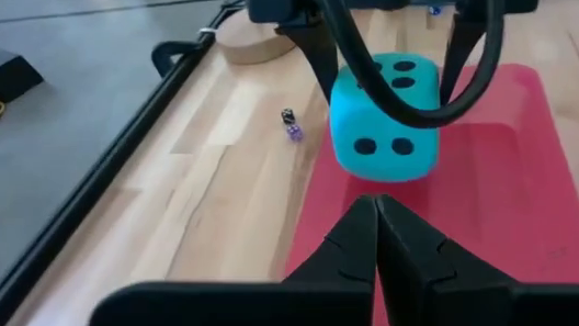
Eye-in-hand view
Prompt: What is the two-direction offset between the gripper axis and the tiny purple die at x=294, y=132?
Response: Left 0.066 m / down 0.070 m

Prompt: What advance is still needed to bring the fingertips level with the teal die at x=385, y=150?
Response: 0.148 m

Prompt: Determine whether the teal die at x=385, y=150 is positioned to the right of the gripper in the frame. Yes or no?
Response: Yes

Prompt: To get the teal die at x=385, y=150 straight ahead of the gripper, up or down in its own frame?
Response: Down

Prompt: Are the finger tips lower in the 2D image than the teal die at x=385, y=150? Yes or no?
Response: Yes

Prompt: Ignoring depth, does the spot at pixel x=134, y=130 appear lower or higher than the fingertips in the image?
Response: Higher

